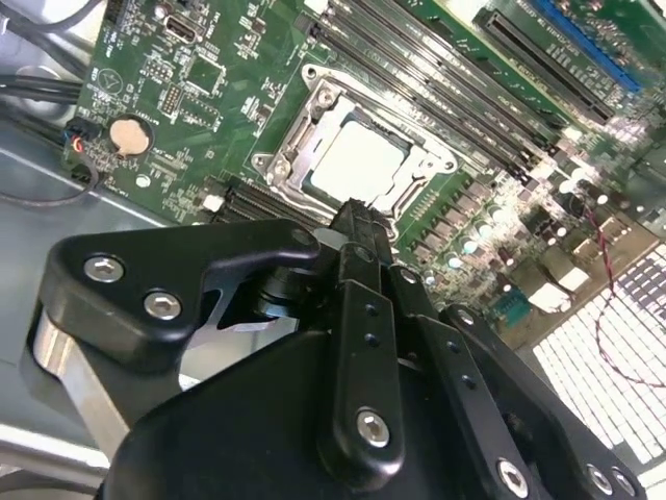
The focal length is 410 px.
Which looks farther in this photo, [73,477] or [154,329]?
[73,477]

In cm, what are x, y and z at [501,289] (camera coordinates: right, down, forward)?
(11.5, 2.8, 28.0)

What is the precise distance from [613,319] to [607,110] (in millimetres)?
116

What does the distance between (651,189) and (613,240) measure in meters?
0.04

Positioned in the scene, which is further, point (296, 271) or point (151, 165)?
point (151, 165)

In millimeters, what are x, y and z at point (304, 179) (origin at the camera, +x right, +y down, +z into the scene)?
(-15, -39, 235)

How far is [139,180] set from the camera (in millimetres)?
237

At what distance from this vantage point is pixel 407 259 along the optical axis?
0.904 ft

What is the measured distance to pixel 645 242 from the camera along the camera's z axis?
236 millimetres

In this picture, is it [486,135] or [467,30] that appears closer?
[467,30]

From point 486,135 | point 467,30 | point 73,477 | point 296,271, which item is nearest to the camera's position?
point 296,271

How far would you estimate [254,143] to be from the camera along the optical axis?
229mm

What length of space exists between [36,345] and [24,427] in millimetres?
77

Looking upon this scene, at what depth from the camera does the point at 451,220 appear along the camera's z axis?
25.3 cm

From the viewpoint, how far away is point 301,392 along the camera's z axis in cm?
7.1

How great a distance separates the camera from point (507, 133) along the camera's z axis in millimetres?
229

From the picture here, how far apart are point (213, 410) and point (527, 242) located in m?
0.26

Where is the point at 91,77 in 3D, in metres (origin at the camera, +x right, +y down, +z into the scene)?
(-0.122, -0.087, 0.208)

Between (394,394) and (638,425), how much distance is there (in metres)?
0.20

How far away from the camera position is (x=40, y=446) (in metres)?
0.13

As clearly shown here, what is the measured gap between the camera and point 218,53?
0.670ft

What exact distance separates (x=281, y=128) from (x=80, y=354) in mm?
180

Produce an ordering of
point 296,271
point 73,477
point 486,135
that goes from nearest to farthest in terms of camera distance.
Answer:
point 296,271, point 73,477, point 486,135
